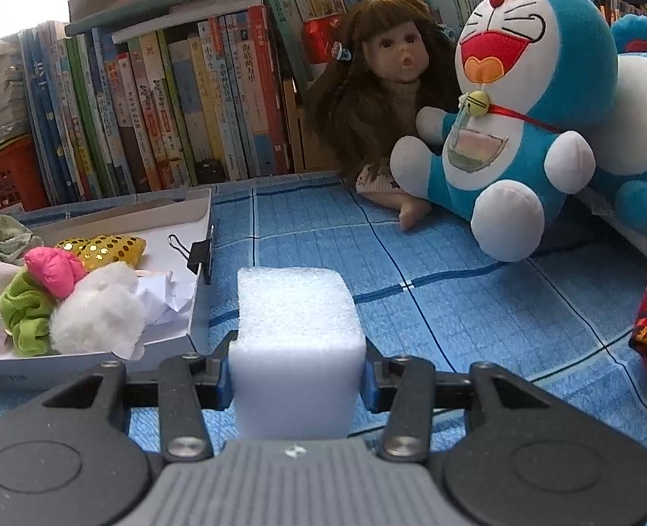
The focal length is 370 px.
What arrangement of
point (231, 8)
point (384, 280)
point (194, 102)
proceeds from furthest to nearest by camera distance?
point (194, 102) > point (231, 8) > point (384, 280)

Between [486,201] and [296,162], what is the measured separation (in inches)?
12.19

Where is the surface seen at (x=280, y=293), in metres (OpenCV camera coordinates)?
(-0.016, 0.011, 0.134)

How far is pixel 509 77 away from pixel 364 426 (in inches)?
10.20

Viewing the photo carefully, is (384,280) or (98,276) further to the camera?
(384,280)

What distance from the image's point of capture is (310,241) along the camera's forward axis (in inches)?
13.06

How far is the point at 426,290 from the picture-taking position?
0.855ft

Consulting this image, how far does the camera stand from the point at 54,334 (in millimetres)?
193

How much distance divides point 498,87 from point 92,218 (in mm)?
425

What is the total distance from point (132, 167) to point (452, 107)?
0.431 metres

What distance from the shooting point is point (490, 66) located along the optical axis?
24.7 cm

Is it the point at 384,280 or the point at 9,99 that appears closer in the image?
the point at 384,280

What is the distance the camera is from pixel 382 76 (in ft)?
1.161

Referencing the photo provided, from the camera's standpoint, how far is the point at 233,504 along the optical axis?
44 millimetres

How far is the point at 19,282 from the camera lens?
19.9cm

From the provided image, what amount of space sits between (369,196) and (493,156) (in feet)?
0.504

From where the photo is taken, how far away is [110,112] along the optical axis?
0.421 meters

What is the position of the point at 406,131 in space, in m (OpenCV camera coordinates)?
(0.088, -0.137, 0.367)

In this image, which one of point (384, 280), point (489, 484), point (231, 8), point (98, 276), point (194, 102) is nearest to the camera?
point (489, 484)

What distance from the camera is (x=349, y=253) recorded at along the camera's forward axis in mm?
314

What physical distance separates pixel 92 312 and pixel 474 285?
261 millimetres

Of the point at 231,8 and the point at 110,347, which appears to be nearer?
the point at 110,347

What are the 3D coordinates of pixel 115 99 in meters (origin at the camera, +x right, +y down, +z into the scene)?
(-0.281, -0.223, 0.416)
